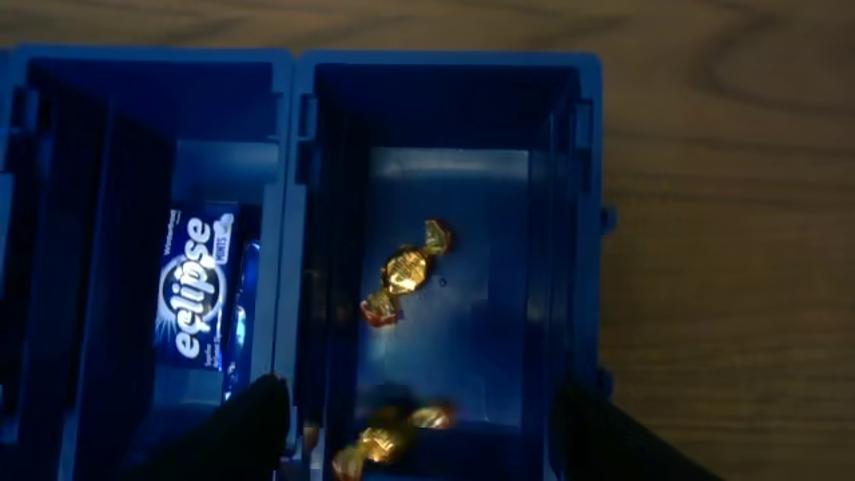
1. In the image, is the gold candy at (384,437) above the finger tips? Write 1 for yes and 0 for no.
0.
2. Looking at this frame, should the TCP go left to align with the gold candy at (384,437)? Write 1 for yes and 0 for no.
1
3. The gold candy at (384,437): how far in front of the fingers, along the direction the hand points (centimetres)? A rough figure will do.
About 5 cm along the axis.
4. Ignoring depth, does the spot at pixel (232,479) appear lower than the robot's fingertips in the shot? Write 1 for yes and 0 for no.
1.
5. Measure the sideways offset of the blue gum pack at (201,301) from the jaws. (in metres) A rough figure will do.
For the blue gum pack at (201,301): 0.10 m to the left.
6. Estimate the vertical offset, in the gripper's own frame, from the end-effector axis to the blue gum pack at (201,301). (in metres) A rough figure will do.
The up/down move of the end effector in its own frame that lines it up with the blue gum pack at (201,301) is 0.04 m down.
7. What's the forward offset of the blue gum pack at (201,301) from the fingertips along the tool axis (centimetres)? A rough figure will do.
Approximately 8 cm.
